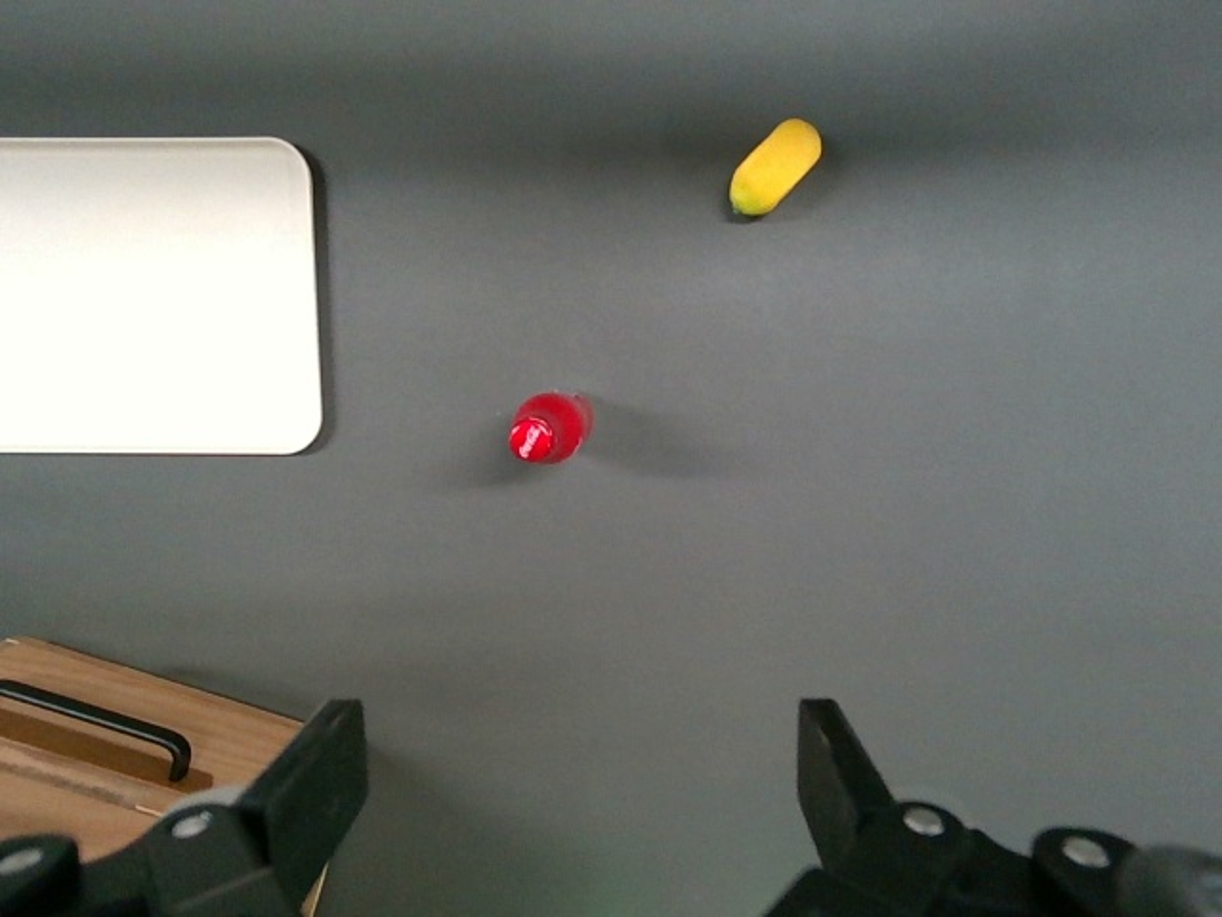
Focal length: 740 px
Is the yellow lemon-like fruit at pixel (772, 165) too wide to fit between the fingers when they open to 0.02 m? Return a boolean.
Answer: True
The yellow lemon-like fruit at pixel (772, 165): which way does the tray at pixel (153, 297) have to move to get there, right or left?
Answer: Right
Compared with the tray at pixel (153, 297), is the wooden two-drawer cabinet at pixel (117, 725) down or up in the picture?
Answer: Down
